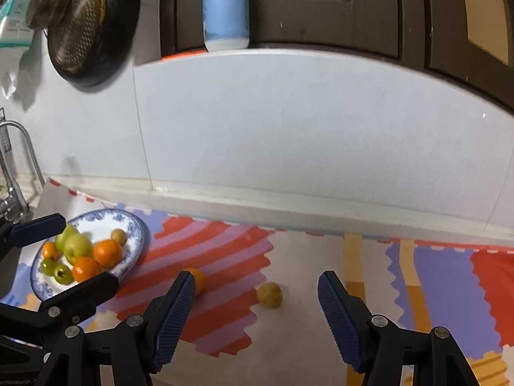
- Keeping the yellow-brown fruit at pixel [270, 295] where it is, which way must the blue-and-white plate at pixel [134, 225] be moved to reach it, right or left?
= right
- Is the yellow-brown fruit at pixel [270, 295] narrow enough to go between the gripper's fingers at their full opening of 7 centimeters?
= yes
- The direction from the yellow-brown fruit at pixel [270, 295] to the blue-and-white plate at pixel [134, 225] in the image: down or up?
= up
